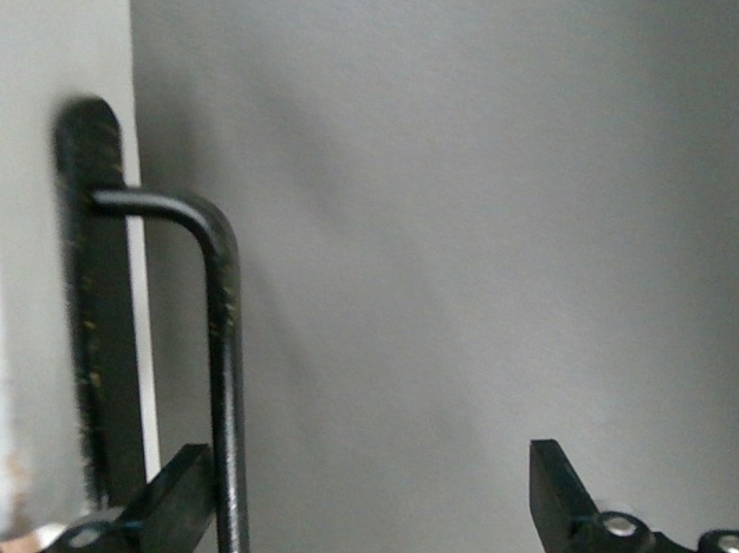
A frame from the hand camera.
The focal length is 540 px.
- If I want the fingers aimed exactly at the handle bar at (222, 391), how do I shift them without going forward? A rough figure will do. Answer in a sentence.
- You'd go 4 cm left and 3 cm up.
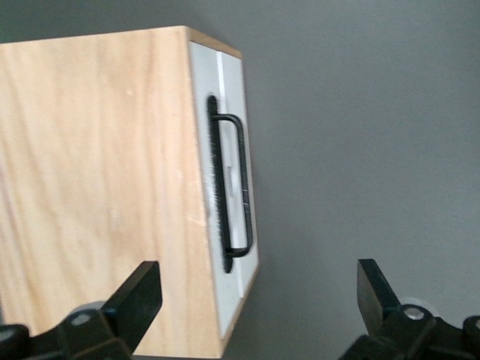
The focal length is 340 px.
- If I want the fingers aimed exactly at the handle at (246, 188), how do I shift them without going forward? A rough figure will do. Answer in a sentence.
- You'd go 3 cm left and 0 cm up.
